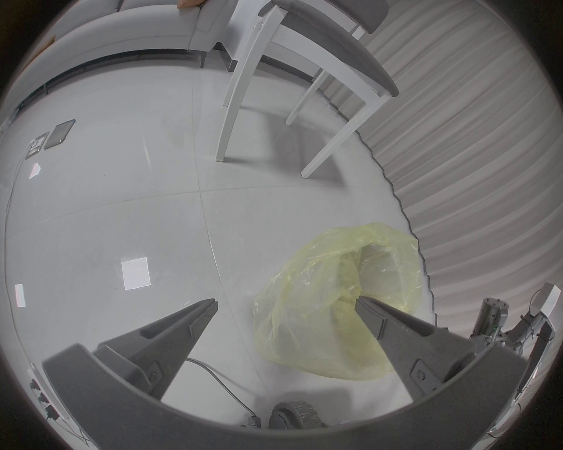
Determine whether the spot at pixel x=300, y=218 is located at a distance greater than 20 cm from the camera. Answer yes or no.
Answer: Yes.
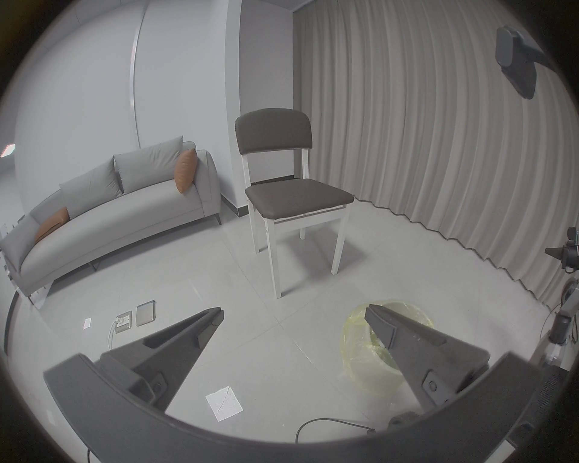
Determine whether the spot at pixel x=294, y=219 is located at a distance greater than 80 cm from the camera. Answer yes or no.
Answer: No.
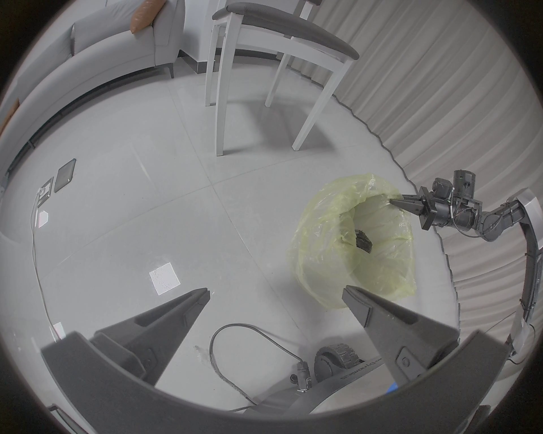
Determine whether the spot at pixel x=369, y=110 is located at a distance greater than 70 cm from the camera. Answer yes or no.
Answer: Yes.
